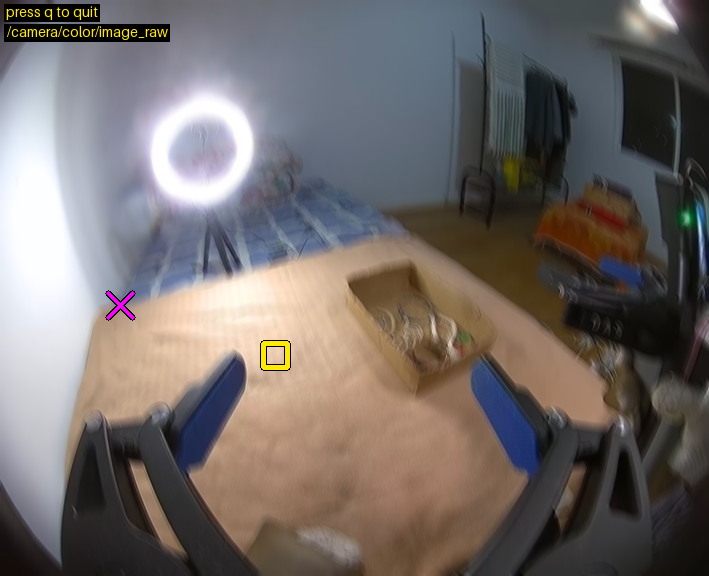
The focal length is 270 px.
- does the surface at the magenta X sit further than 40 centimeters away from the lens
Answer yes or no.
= Yes.
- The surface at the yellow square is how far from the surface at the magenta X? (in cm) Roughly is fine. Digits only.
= 58
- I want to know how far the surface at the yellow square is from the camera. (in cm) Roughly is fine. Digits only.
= 45
